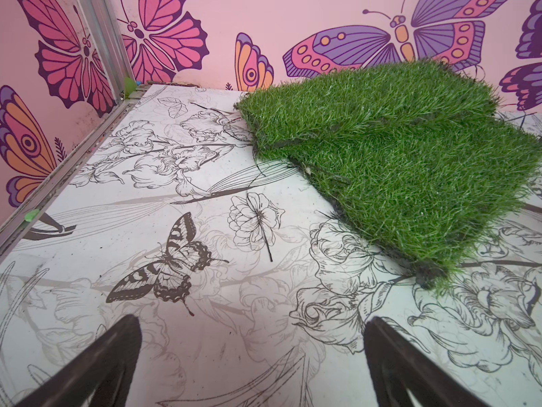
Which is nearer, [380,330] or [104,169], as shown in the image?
[380,330]

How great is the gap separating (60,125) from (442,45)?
1.935 feet

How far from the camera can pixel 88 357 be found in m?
0.07

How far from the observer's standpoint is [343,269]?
7.89 inches

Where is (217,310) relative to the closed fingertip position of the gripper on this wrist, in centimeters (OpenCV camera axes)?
(-3.4, 2.6, 7.4)

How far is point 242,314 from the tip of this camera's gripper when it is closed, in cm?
8.1

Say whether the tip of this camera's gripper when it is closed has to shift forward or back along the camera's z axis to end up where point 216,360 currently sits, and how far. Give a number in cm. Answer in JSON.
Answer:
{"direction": "forward", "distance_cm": 5.4}

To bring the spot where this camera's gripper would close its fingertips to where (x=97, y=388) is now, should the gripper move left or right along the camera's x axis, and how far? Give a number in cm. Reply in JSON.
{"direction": "left", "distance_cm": 4.7}

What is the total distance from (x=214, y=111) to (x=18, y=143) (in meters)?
0.24

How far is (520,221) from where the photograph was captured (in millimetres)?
255

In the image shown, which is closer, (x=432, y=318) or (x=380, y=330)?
(x=380, y=330)

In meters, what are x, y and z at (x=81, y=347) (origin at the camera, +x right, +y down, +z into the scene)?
(-0.128, 0.092, 0.146)

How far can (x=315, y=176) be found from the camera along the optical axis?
257 millimetres

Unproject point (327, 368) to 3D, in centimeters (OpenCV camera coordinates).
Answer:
(3.6, 10.1, 15.5)

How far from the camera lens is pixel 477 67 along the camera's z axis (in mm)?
397

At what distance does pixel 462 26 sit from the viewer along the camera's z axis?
361mm

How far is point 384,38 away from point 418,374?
1.445 ft

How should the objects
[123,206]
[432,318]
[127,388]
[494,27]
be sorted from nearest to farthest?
[127,388], [432,318], [123,206], [494,27]

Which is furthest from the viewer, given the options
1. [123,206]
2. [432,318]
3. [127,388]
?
[123,206]

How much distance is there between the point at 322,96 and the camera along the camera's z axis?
1.017 ft

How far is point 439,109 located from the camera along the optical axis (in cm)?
30.7

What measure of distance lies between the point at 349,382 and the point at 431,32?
45.6cm

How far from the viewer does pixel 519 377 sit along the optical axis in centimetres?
16.4

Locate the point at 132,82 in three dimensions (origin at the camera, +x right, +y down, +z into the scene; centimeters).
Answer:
(-26.4, -21.5, 41.0)

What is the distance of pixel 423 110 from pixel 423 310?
231mm

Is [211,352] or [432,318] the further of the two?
[432,318]

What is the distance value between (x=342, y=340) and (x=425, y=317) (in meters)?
0.07
